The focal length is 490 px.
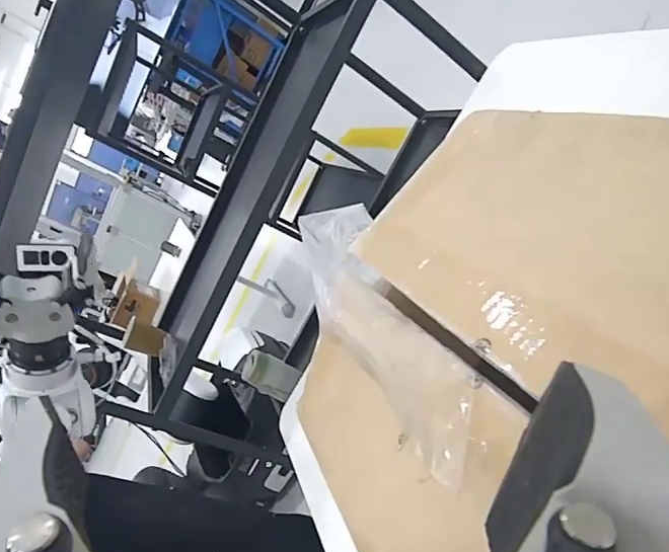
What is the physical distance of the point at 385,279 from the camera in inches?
10.87

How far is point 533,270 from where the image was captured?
0.204 metres

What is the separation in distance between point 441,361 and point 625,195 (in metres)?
0.101

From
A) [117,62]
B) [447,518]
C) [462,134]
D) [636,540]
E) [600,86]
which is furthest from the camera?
[117,62]

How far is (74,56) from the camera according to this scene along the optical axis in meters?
0.716

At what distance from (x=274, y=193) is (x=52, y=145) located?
14.32 inches

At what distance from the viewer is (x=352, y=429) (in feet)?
0.922

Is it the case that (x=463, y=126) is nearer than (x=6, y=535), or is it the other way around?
(x=6, y=535)

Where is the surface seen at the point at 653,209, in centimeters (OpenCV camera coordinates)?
(11.5, -2.3, 18.1)

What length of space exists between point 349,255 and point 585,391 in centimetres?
25.0

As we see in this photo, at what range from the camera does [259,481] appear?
138.2 centimetres

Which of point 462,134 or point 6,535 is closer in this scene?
point 6,535

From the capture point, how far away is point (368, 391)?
278mm

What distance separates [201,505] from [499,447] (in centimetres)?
88.1

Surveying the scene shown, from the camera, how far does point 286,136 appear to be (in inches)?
30.45

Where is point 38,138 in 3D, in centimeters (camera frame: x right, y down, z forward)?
(-41.7, -18.8, 69.0)

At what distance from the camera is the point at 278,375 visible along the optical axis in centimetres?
108.4

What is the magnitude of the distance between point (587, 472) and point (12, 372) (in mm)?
577

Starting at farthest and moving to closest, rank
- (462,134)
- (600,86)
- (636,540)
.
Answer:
(600,86), (462,134), (636,540)

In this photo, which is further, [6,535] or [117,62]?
[117,62]

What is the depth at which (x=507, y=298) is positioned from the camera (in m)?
0.203

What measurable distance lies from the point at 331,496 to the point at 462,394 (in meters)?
0.120

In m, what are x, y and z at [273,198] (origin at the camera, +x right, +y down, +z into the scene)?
(-0.100, -0.110, 0.777)
